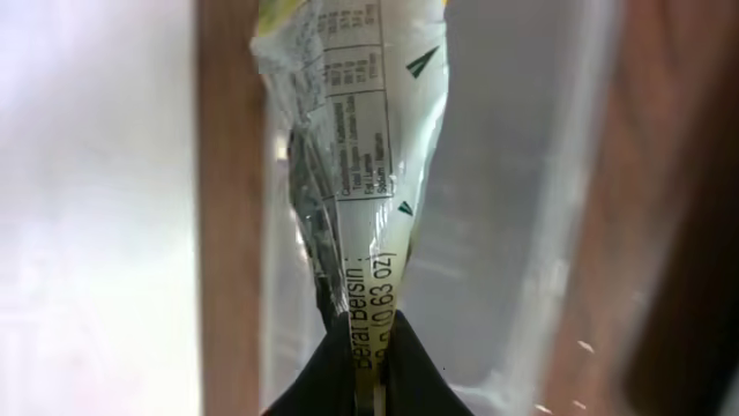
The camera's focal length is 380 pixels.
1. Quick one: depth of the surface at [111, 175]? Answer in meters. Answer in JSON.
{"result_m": 0.28}
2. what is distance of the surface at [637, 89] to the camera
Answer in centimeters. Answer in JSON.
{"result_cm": 20}
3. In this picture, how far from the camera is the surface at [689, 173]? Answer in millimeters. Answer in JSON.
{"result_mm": 194}
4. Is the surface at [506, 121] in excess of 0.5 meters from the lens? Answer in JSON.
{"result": false}
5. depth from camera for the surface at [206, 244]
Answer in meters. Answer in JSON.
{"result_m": 0.36}
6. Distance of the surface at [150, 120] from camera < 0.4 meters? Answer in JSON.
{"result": true}
